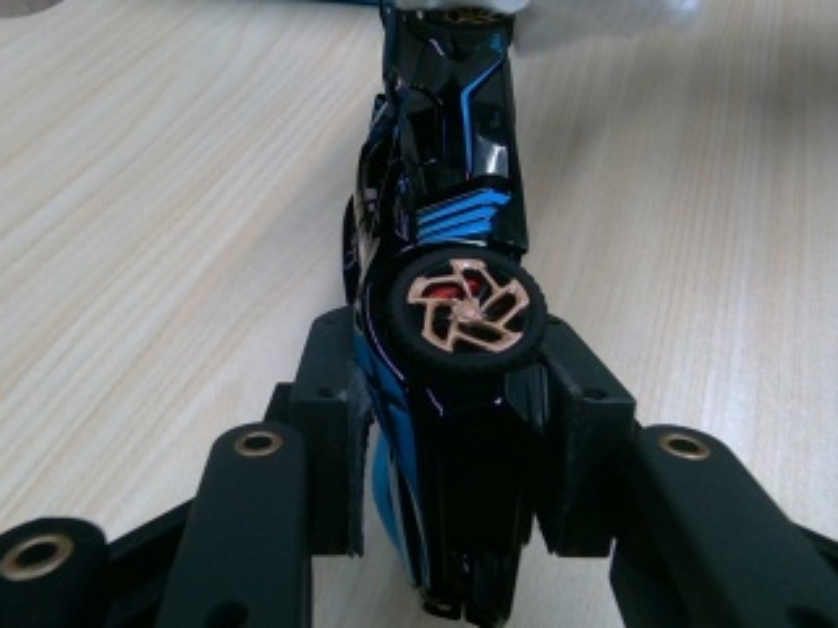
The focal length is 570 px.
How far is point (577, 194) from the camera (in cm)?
18.6
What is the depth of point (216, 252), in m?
0.18
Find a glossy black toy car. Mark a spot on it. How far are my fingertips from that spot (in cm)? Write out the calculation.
Where the fingertips would meet: pixel (433, 352), depth ≈ 11.4 cm
Glossy black toy car: pixel (443, 294), depth ≈ 7.0 cm
Ahead = object depth − fingertip depth = 7.0 − 11.4 = -4.4 cm
Right of the fingertips ≈ -0.2 cm
Down from the fingertips ≈ -1.0 cm
Straight-line distance = √(ahead² + right² + down²) = √((-4.4)² + (-0.2)² + (-1.0)²) = 4.5 cm
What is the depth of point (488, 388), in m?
0.07
